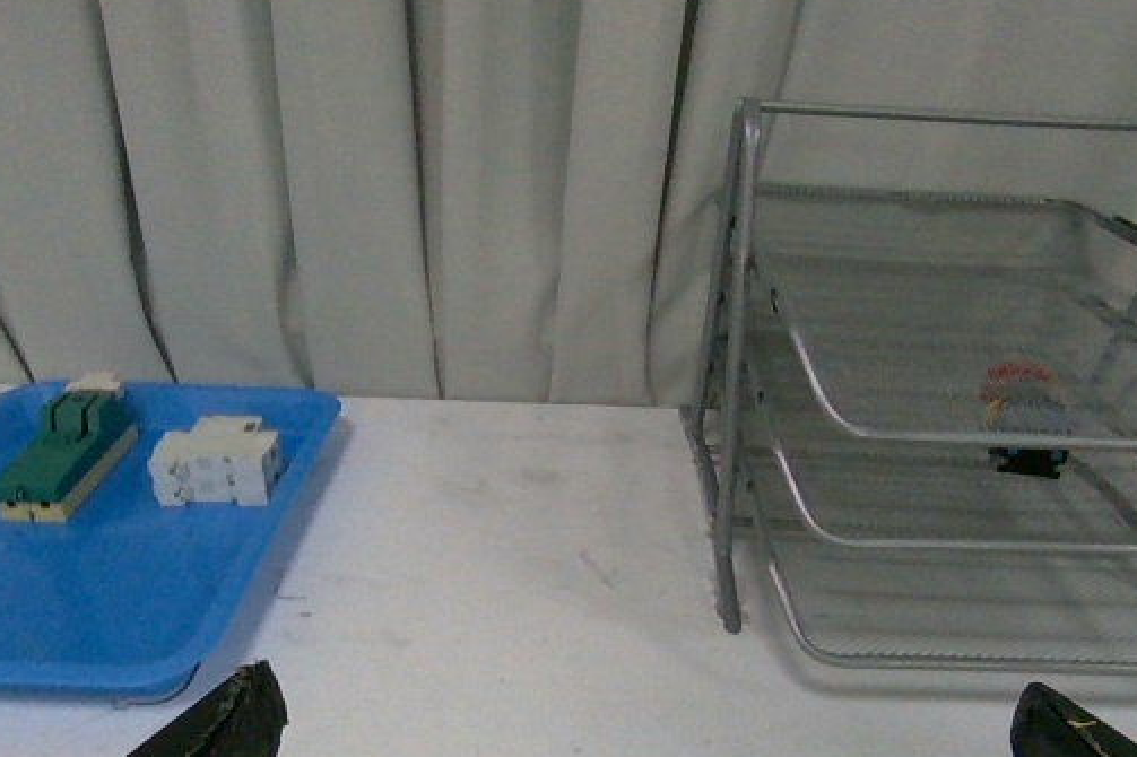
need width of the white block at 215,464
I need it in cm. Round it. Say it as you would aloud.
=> Nine centimetres
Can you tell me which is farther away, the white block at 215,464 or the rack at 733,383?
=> The white block
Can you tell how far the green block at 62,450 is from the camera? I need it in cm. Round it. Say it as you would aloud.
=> Sixty-one centimetres
